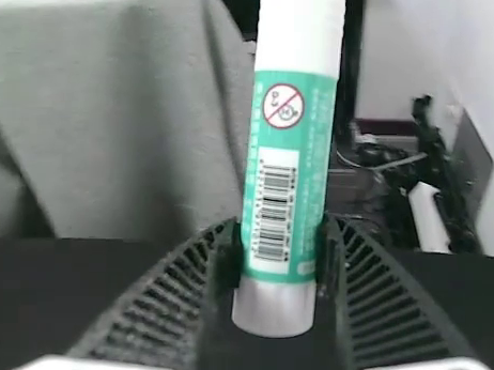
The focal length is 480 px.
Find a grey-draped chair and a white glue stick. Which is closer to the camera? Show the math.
Grey-draped chair: pixel (97, 109), depth ≈ 56.9 cm
White glue stick: pixel (290, 130), depth ≈ 12.6 cm
Comparison: 12.6 < 56.9
Closer: white glue stick
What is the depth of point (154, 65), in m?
0.568
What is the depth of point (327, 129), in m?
0.132
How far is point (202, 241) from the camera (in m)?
0.123
